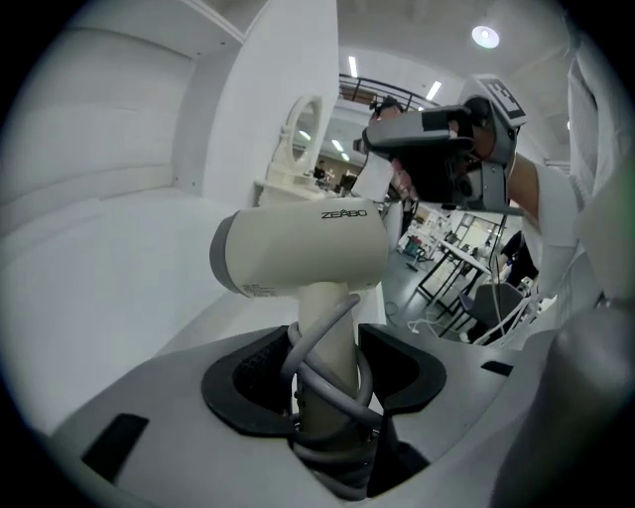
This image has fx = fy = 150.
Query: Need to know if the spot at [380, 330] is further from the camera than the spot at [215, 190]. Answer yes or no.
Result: No
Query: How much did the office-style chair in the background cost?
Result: The photo doesn't show what the chair cost, so I can't tell.
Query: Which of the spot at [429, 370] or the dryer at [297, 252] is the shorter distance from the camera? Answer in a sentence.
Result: Between the spot at [429, 370] and the dryer at [297, 252], the lens is nearest to the spot at [429, 370].
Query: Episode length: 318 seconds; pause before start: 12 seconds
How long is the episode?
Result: The episode is 318 seconds long.
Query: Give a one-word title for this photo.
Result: Workshop
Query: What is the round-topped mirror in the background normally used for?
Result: Looking at your reflection.
